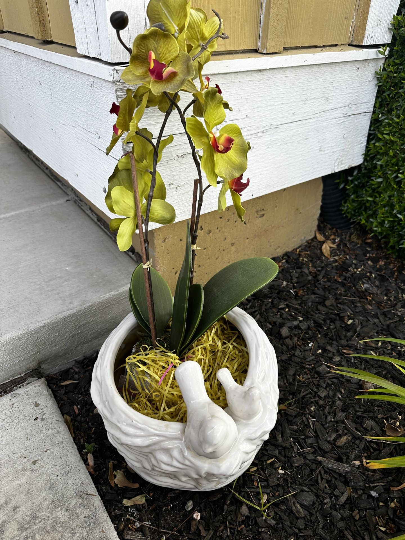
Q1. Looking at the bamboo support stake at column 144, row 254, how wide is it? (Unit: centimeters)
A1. 0.7 cm

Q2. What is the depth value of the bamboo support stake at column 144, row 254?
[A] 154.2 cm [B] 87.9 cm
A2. [B] 87.9 cm

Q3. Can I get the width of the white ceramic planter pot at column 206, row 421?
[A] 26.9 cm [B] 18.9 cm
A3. [A] 26.9 cm

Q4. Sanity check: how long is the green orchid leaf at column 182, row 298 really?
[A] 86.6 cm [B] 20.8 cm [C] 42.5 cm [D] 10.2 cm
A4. [B] 20.8 cm

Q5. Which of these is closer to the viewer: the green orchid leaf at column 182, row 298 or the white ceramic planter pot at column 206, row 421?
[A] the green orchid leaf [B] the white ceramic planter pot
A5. [B] the white ceramic planter pot

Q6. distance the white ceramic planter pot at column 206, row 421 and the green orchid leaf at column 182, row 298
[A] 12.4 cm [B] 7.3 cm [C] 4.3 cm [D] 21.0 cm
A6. [D] 21.0 cm

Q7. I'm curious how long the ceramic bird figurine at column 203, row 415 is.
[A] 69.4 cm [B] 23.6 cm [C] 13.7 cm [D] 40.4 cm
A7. [C] 13.7 cm

